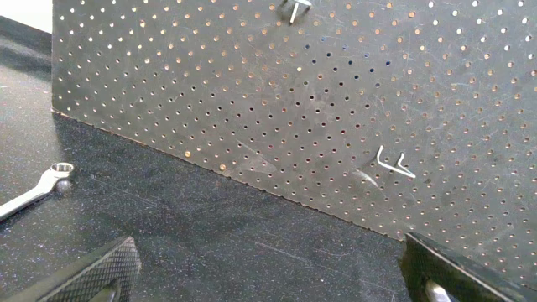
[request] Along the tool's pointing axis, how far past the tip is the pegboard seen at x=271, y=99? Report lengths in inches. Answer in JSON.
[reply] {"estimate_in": 10.3}
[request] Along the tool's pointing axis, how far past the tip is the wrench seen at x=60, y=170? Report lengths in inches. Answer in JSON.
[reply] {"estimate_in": 6.5}
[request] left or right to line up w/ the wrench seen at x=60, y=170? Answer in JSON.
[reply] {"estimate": "left"}
